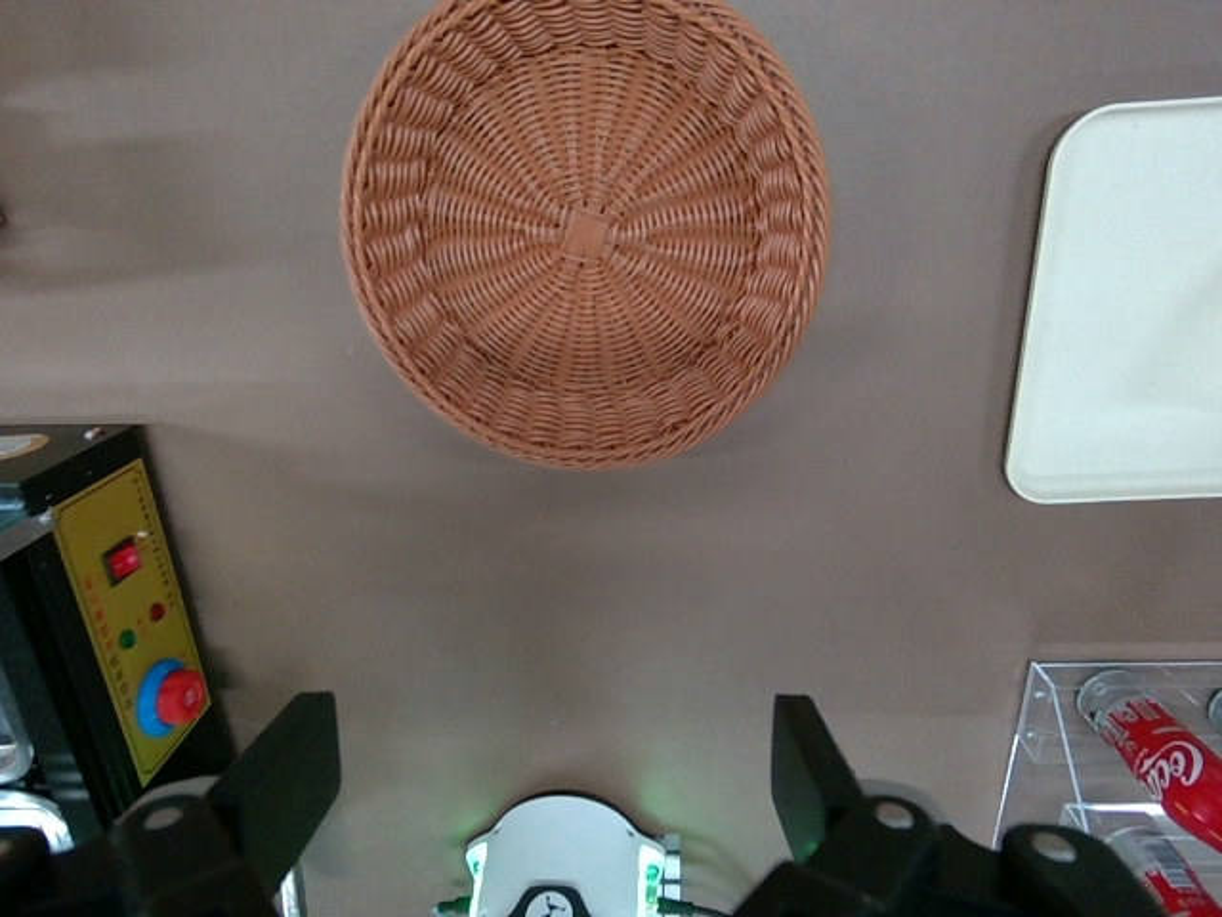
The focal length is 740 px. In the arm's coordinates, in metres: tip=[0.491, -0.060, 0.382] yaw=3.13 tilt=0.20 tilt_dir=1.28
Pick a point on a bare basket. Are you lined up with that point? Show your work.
Bare basket: pixel (589, 230)
Going straight down, the gripper lands at: (624, 356)
Gap right in the picture ≈ -0.022 m
Gap up in the picture ≈ 0.084 m
Picture right, in the arm's axes = (cos(yaw), sin(yaw)) = (cos(3.13), sin(3.13)) = (-1.000, 0.012)
Picture up, in the arm's axes = (-sin(yaw), cos(yaw)) = (-0.012, -1.000)
Move = gap right * picture right + gap up * picture up = -0.022 * (-1.000, 0.012) + 0.084 * (-0.012, -1.000) = (0.021, -0.084) m
New position = tip + move = (0.491, -0.060) + (0.021, -0.084) = (0.512, -0.144) m
Distance to move = sqrt(0.021^2 + (-0.084)^2) = 0.087 m
Lined up (within 0.02 m)? 0.087 >= 0.02, so no
